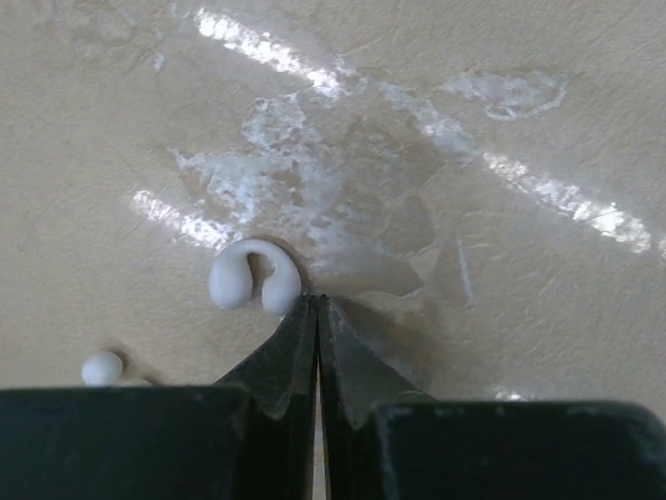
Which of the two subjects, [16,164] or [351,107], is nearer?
[351,107]

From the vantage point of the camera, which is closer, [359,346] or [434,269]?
[359,346]

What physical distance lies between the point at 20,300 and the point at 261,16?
0.132 metres

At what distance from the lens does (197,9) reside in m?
0.147

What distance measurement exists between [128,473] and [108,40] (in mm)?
160

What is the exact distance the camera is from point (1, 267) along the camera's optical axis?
174 mm

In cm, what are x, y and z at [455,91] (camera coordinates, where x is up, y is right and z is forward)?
(4.5, 3.4, 13.7)

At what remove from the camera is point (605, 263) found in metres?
0.137

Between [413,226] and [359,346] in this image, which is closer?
[359,346]

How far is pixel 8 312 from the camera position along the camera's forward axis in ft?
0.580

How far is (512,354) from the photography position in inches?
5.70

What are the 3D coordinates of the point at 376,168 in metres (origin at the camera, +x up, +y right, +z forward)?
(0.024, 0.013, 0.144)

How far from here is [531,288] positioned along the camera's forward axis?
5.56 inches

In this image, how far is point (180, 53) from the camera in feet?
0.493

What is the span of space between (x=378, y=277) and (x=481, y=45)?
0.235 ft

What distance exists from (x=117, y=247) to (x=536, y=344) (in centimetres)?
13.8

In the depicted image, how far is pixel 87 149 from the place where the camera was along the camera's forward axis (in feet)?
0.528
